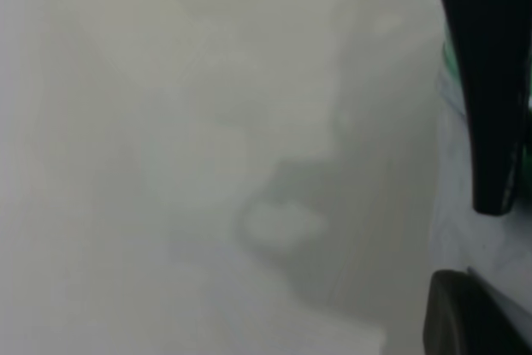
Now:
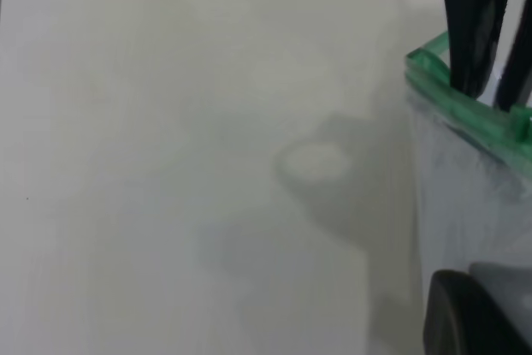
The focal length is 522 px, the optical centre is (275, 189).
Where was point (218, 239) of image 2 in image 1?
[153, 274]
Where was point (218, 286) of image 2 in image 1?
[159, 332]
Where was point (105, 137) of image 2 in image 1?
[7, 169]
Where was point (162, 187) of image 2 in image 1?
[81, 221]
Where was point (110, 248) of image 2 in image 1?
[29, 304]
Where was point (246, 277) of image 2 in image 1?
[191, 317]
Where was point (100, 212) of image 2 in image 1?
[12, 262]
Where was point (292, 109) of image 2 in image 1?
[221, 104]
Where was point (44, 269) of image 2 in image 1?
out of view
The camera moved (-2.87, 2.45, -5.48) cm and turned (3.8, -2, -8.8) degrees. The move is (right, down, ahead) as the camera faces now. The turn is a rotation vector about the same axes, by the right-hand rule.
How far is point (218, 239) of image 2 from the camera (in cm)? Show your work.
Same point in image 1: (153, 274)
Lens distortion: small
With the camera's turn undone = (153, 274) rotated by (-3.8, 2, 8.8) degrees = (156, 291)
Disparity in x = 156 - 218 = -62 px
Pixels from centre = 156 - 275 = -119 px
Depth = (focal length · move right - pixels from centre · move ahead) / disparity = (522 · (-2.87) - (-119) · (-5.48)) / (-62) = (-1498.14 - 652.12) / (-62) = -2150.26 / (-62) = 34.7 cm
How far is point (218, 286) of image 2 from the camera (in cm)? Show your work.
Same point in image 1: (159, 332)
Lens distortion: small
With the camera's turn undone = (159, 332) rotated by (-3.8, 2, 8.8) degrees = (153, 350)
Disparity in x = 153 - 218 = -65 px
Pixels from centre = 153 - 275 = -122 px
Depth = (focal length · move right - pixels from centre · move ahead) / disparity = (522 · (-2.87) - (-122) · (-5.48)) / (-65) = (-1498.14 - 668.56) / (-65) = -2166.7 / (-65) = 33.3 cm
